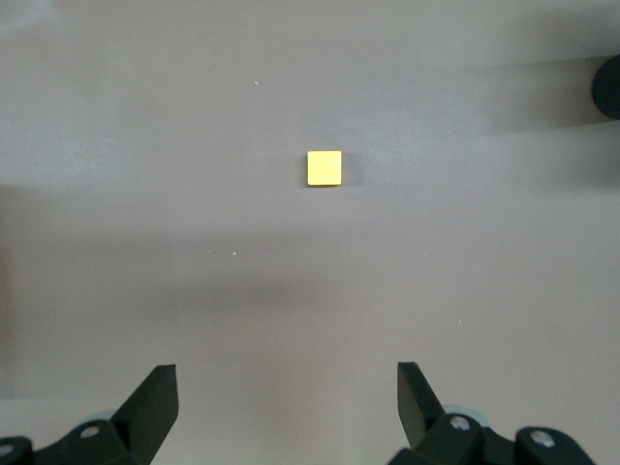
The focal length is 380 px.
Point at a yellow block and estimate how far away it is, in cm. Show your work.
Location: (324, 162)
Edge pixels: (324, 151), (324, 185)
Apparent span = 185 - 151 = 34 px
Real span ~ 4.9 cm
Distance from the camera = focal length * real span / apparent span = 380 * 4.9 / 34 = 54.8 cm
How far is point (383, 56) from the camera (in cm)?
57.2
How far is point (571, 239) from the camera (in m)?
0.59
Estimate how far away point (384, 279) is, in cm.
61.7
